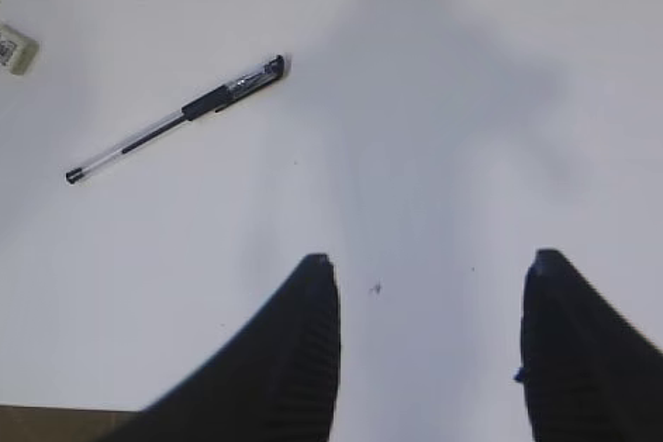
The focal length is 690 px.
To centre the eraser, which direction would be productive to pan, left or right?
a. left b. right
a
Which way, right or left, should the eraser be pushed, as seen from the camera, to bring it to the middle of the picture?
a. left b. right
b
